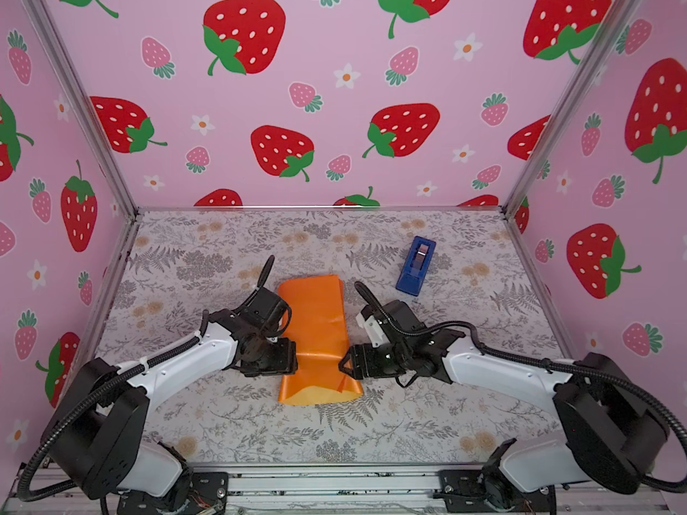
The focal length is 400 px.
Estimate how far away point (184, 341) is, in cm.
55.7
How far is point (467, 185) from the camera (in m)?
1.22
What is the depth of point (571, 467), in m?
0.51
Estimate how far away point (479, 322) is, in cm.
99.0
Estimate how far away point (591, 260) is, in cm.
92.7
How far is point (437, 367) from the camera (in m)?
0.64
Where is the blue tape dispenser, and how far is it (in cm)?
(411, 279), 99.7 cm
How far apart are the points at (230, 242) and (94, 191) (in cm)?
38.5
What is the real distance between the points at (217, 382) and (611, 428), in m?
0.71
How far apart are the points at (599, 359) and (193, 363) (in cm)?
50.8
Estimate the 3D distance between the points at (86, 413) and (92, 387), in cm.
4.2
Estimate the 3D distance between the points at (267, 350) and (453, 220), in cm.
76.1
